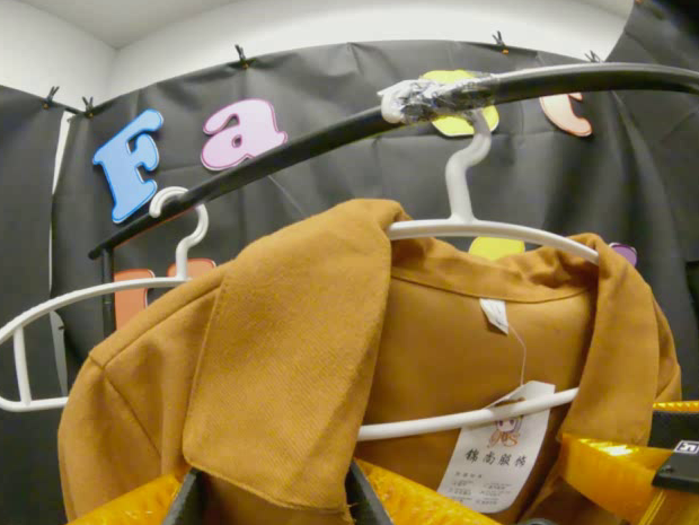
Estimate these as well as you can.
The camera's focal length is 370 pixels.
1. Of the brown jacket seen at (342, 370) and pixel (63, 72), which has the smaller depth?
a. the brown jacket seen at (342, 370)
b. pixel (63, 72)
a
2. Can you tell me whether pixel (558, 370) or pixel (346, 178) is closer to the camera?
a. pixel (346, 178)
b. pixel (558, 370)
b
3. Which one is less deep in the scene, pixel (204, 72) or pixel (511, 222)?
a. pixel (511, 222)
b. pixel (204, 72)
a
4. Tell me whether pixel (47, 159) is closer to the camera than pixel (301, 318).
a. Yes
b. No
b
